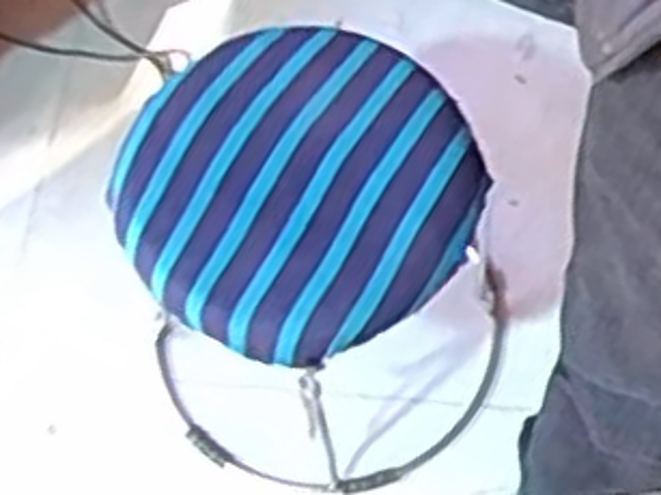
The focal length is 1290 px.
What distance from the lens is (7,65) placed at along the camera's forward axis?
1436mm

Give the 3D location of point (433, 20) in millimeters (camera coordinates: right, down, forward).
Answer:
(117, -256, 1452)

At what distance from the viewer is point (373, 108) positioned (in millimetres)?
1034

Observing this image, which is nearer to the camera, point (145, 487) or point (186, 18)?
point (145, 487)

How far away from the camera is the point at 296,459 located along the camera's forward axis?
1.223 m

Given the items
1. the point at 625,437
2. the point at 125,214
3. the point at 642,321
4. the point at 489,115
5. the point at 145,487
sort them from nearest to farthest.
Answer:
the point at 642,321 < the point at 625,437 < the point at 125,214 < the point at 145,487 < the point at 489,115

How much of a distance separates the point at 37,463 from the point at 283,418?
233 millimetres

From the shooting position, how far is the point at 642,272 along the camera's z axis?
0.658 m

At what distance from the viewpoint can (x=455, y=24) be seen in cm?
144.7

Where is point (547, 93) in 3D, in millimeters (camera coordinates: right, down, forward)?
(239, -169, 1401)

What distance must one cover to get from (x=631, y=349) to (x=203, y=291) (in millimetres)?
373

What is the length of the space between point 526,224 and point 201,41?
1.400ft

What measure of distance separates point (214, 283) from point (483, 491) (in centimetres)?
35.0

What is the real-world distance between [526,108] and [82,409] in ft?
1.842

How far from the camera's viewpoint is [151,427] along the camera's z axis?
124.6 cm

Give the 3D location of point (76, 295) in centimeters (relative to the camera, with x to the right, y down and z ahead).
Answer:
(-24.8, 4.8, 130.0)

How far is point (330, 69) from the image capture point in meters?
1.051

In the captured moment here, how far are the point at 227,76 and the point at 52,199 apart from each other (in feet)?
1.241

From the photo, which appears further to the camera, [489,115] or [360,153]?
[489,115]

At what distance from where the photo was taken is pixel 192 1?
4.833ft

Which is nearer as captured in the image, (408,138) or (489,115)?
(408,138)

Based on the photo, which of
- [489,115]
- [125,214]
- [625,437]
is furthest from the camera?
[489,115]

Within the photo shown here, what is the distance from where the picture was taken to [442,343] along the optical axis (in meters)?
1.272
